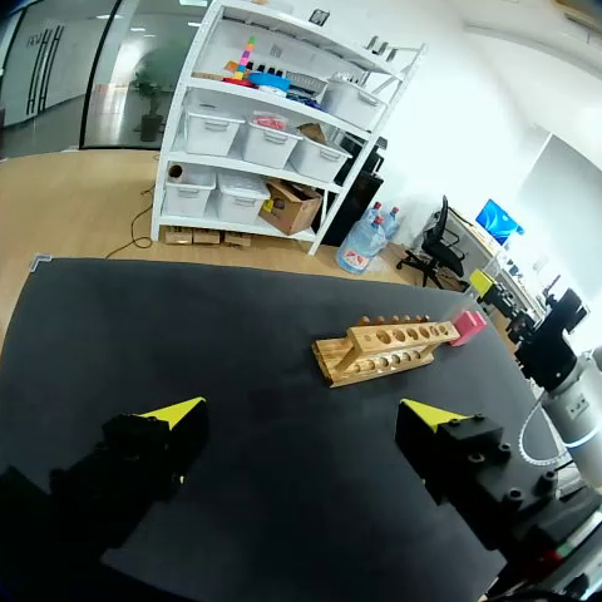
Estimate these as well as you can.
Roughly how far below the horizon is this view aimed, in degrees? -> ~40 deg
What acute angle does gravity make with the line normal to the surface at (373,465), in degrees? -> ~0 deg
